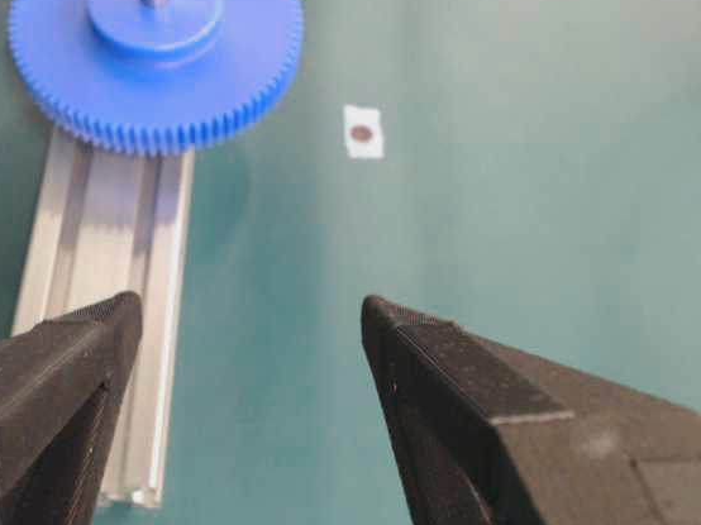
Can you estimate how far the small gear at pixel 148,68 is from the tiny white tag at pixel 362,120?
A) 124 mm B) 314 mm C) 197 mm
A) 124 mm
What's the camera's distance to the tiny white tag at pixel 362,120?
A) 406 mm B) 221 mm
A) 406 mm
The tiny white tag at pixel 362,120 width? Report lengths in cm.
1.9 cm
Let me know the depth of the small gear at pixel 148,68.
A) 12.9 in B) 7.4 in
A) 12.9 in
